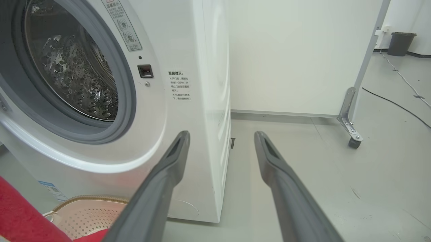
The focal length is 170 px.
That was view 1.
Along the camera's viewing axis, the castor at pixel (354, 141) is 73 cm out.
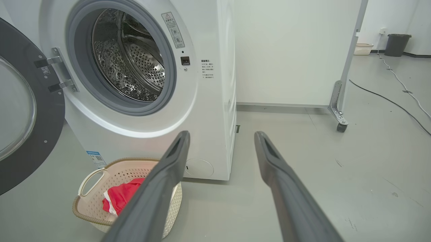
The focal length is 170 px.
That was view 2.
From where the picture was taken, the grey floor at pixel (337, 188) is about 60 cm away.
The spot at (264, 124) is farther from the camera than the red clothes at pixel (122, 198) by 53 cm.
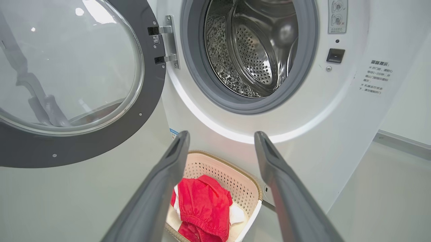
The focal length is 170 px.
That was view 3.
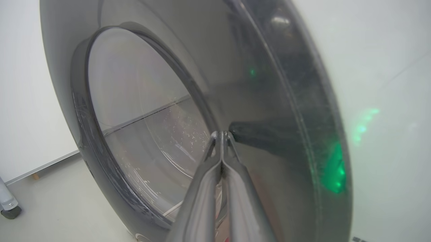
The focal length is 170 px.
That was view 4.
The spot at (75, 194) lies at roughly 73 cm from the camera.
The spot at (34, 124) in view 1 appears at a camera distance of 38 cm.
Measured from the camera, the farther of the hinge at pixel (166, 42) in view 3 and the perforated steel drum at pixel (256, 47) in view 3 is the perforated steel drum.
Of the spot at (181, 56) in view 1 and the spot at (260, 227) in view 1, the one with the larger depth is the spot at (260, 227) in view 1.
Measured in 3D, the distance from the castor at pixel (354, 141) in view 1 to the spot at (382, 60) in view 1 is 224 cm.
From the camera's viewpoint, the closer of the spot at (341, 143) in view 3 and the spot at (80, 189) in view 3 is the spot at (341, 143) in view 3.
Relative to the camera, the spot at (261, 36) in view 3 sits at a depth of 67 cm.
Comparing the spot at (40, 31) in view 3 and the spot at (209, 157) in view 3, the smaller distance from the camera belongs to the spot at (40, 31) in view 3.
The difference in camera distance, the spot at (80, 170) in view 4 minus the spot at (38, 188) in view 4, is 13 cm.
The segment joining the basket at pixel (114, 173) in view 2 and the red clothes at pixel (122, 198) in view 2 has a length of 15 cm.
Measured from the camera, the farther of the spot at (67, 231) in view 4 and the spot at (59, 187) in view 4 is the spot at (59, 187) in view 4.
